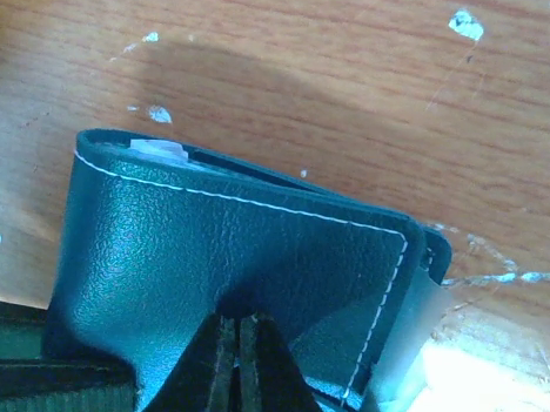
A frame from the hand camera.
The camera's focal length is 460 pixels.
depth at the surface at (x=53, y=167)	123 mm
depth to the surface at (x=321, y=213)	86 mm
distance from camera to the surface at (x=20, y=252)	136 mm
camera range to the surface at (x=163, y=206)	86 mm
the surface at (x=252, y=399) vs the surface at (x=167, y=248) closest	the surface at (x=252, y=399)
the surface at (x=194, y=299) ↔ the surface at (x=321, y=213) distance	32 mm
d(the surface at (x=252, y=399), the surface at (x=53, y=167))	90 mm
